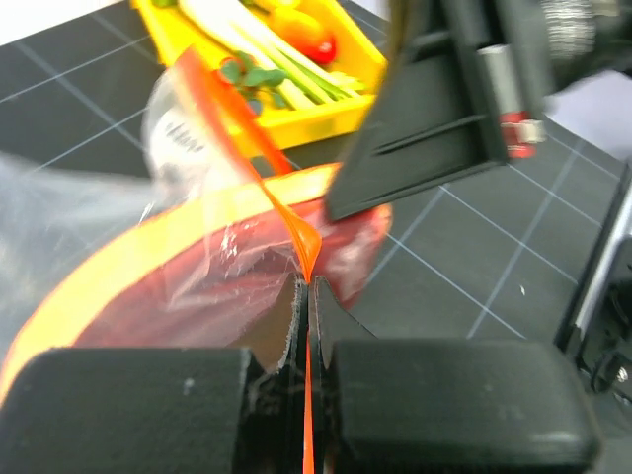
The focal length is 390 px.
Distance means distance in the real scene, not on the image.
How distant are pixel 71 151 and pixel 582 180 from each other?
62.2 cm

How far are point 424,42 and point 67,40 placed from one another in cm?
51.3

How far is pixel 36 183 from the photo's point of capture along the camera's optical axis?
37.7 centimetres

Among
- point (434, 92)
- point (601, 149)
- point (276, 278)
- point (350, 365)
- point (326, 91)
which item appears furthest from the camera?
point (601, 149)

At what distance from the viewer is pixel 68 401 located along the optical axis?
3.1 centimetres

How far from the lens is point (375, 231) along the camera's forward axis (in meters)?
0.185

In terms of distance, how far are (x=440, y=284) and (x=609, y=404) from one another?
0.596ft

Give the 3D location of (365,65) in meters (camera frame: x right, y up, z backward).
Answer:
(0.061, 0.216, -0.481)

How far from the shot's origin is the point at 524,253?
43.2 cm

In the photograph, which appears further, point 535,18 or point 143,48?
point 143,48

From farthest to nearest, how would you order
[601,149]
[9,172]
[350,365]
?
[601,149]
[9,172]
[350,365]

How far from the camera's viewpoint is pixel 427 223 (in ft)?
1.412

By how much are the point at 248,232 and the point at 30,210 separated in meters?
0.320

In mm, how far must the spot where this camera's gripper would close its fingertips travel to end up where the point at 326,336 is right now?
62

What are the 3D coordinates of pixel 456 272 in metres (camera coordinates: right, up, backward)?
(0.146, -0.034, -0.405)

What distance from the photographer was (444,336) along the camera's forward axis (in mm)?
365

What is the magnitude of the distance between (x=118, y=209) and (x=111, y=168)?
0.055 metres

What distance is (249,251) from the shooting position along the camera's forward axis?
156 mm

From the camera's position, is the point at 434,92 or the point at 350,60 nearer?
the point at 434,92

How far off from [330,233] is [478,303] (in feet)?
0.886

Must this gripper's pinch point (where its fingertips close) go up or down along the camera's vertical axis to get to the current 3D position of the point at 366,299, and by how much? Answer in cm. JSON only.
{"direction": "down", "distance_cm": 4.0}

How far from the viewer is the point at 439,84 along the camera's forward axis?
0.174m

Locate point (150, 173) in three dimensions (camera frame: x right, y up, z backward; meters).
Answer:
(-0.174, 0.069, -0.403)

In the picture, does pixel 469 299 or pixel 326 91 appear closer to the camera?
pixel 469 299

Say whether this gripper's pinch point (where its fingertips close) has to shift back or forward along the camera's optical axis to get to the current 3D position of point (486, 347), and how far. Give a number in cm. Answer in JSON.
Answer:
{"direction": "back", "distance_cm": 11.5}

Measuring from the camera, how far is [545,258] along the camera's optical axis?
0.434 meters

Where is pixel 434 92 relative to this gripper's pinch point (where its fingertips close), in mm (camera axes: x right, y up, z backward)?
(56, 85, -25)
